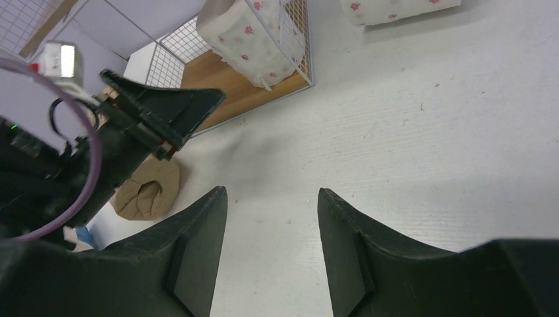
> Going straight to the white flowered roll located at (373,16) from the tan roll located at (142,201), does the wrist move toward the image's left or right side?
Right
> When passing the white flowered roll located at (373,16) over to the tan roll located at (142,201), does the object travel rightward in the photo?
No
